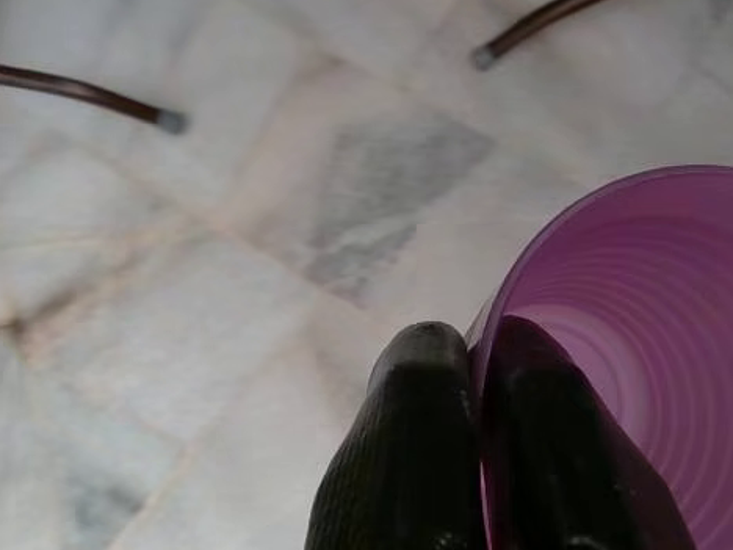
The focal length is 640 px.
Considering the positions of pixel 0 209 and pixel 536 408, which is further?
pixel 0 209

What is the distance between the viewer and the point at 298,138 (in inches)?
32.06

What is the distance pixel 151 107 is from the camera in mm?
805

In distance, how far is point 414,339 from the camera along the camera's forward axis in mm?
82

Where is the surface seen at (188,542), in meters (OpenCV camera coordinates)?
(-0.194, 0.294, 0.705)

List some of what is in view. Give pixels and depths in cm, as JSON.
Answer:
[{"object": "purple plastic cup", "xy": [714, 411], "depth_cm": 12.6}]

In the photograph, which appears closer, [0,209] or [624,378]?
[624,378]

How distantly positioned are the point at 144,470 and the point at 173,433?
52 millimetres

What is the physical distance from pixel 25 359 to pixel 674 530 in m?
0.872

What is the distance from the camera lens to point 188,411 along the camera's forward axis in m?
0.742

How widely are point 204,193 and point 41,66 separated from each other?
0.298 m

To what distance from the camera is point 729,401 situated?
123mm

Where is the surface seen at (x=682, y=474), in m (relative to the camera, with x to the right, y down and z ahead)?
(0.066, 0.042, 0.127)

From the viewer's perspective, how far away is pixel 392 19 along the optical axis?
0.842 meters

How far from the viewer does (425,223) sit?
747 mm

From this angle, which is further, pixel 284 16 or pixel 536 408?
pixel 284 16

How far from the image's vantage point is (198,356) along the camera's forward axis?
0.757 metres

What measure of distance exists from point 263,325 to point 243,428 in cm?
11.9
